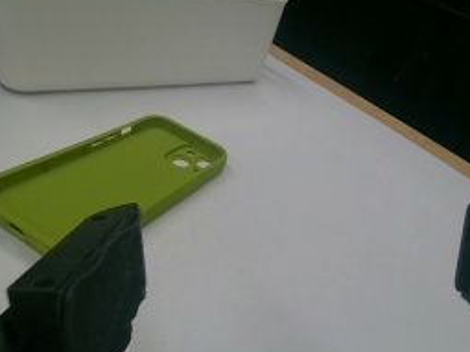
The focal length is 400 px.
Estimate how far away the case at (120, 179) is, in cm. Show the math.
True span ≈ 15.4 cm
Edge pixels: (1, 226), (214, 144)
Span in pixels = √((214 - 1)² + (226 - 144)²) = 228 px
Distance from the camera = focal length × true span / span in pixels = 400 × 15.4 / 228 = 27.0 cm
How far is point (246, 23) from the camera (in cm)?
39.3
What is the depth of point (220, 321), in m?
0.202
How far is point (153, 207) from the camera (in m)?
0.240
